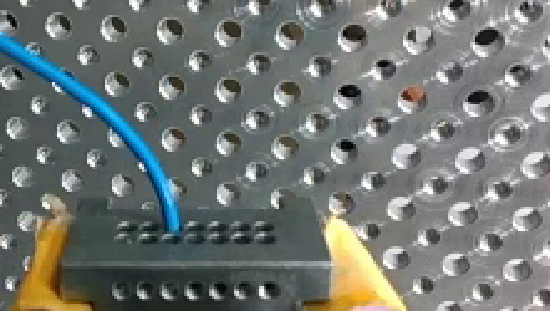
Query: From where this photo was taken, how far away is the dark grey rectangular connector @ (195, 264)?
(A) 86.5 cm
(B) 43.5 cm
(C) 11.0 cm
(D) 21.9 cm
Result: C
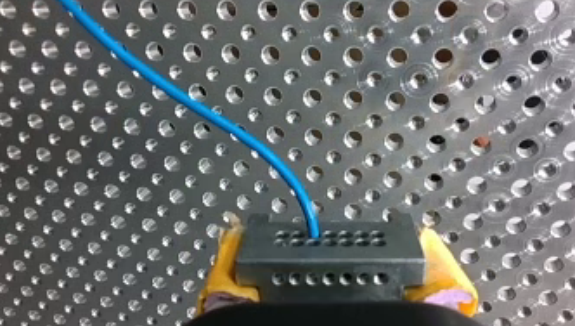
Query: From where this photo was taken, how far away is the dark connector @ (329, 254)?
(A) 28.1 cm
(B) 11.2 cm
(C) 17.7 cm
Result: B
